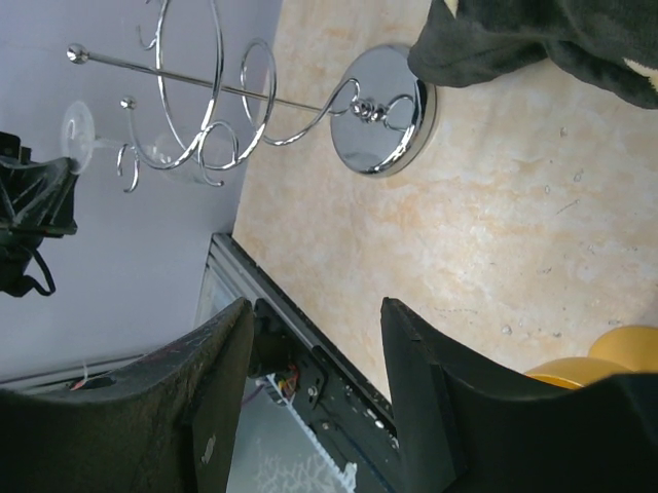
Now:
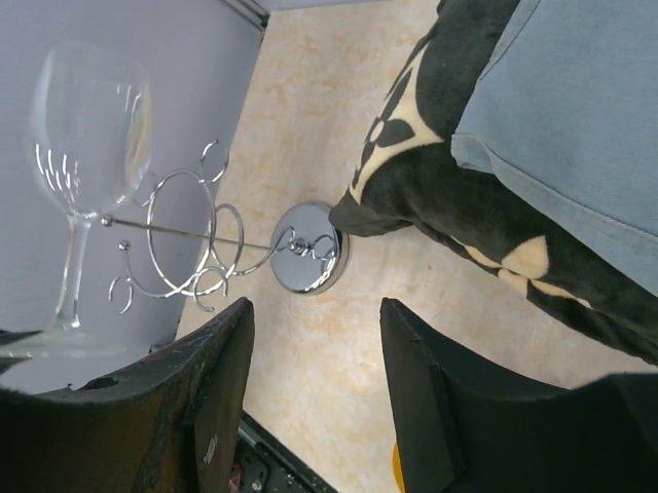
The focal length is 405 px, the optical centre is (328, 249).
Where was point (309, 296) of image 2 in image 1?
[379, 178]
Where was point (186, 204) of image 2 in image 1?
[239, 68]
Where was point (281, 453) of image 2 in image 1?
[339, 361]
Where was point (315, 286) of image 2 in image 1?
[386, 164]
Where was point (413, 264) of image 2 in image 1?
[535, 128]
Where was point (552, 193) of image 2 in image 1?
out of view
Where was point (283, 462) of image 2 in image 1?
[342, 371]
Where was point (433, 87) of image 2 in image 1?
out of view
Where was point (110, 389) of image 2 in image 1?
on the gripper
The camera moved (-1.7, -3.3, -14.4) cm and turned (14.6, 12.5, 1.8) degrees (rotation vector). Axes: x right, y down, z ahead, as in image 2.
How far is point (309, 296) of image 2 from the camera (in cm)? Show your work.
Match in image 1: (379, 178)
Lens distortion: small
Corrected for the turn = (379, 178) rotated by (-14.6, -12.5, -1.8) degrees = (289, 282)
Disparity in x = 289 - 309 = -20 px
Pixels from centre = 289 - 328 = -39 px
Depth = (focal length * move right - pixels from centre * move ahead) / disparity = (405 * (-1.7) - (-39) * (-14.4)) / (-20) = (-688.5 - 561.6) / (-20) = -1250.1 / (-20) = 62.5 cm
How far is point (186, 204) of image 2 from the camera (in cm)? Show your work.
Match in image 1: (239, 68)
Lens distortion: small
Corrected for the turn = (239, 68) rotated by (-14.6, -12.5, -1.8) degrees = (147, 177)
Disparity in x = 147 - 186 = -39 px
Pixels from centre = 147 - 328 = -181 px
Depth = (focal length * move right - pixels from centre * move ahead) / disparity = (405 * (-1.7) - (-181) * (-14.4)) / (-39) = (-688.5 - 2606.4) / (-39) = -3294.9 / (-39) = 84.5 cm
